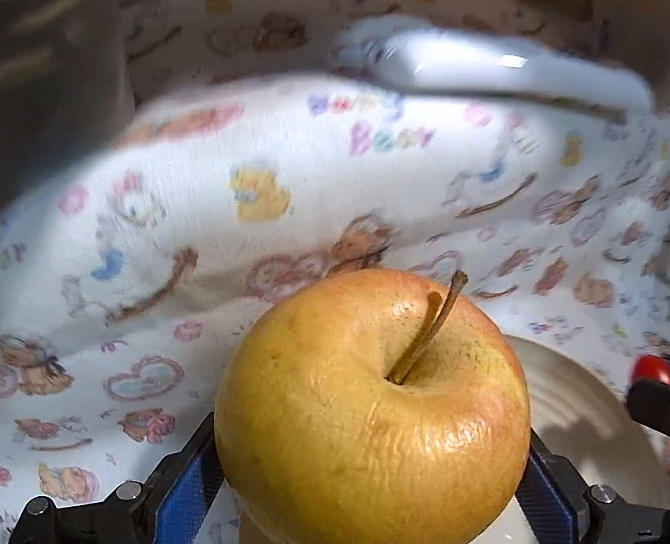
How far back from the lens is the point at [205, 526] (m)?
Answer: Around 0.135 m.
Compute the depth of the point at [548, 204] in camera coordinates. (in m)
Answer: Around 0.154 m.
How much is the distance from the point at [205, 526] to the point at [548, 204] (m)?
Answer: Around 0.231 m.
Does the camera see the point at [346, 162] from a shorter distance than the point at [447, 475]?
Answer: No.
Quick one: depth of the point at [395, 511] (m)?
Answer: Around 0.056 m.
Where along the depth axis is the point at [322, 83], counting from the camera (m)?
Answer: Around 0.121 m.
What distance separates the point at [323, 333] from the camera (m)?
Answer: Around 0.081 m.
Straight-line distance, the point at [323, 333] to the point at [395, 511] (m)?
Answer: Around 0.042 m.
